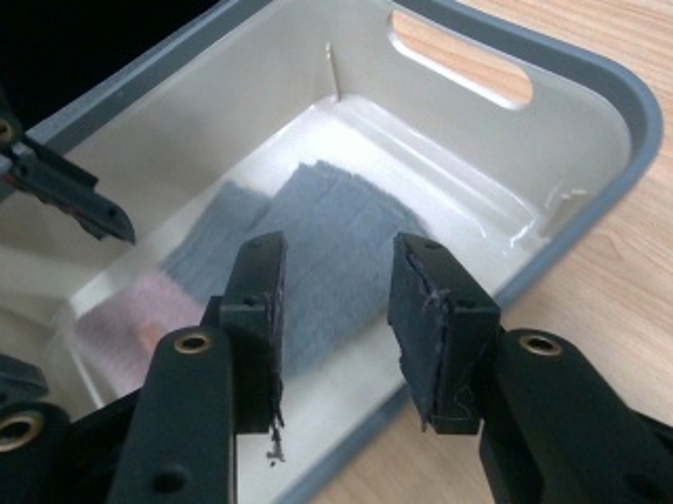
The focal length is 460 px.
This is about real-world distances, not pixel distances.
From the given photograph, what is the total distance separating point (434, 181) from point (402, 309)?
0.176m

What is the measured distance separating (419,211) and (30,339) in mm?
222

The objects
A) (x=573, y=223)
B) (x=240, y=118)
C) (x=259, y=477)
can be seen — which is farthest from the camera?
(x=240, y=118)

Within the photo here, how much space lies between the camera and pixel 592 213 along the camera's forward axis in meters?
0.145

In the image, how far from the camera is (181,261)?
224 millimetres

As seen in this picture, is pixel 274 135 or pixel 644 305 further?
pixel 274 135

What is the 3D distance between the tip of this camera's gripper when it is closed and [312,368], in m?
0.117

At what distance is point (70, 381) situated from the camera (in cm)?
23.2

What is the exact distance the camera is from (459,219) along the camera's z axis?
0.810ft

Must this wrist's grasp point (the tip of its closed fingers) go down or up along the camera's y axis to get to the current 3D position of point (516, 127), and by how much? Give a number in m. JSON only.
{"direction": "up", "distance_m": 0.064}

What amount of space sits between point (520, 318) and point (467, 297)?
0.518 feet

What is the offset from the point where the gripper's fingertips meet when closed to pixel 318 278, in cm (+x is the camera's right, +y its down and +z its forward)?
(-0.7, 0.7, 11.3)

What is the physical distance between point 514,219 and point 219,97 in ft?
0.559

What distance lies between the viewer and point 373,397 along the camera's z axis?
0.210 metres

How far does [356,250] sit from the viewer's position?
22.8 centimetres

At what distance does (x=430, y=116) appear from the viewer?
258mm

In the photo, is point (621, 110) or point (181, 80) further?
point (181, 80)

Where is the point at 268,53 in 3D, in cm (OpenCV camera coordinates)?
(-3.9, -11.2, 25.5)

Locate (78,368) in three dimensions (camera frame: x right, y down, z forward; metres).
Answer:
(-0.140, 0.064, 0.236)

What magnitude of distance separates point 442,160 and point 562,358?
0.206m

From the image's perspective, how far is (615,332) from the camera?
0.213 metres

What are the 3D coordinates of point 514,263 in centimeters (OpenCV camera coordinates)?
(8.6, 0.6, 23.1)

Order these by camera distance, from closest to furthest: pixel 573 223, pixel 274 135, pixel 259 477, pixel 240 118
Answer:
pixel 573 223 < pixel 259 477 < pixel 240 118 < pixel 274 135

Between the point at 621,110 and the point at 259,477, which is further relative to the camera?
the point at 259,477

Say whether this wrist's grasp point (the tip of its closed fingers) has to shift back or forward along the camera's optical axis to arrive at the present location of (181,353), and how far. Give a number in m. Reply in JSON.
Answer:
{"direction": "back", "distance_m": 0.046}

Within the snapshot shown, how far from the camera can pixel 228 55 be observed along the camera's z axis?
239 millimetres

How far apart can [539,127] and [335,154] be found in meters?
0.115
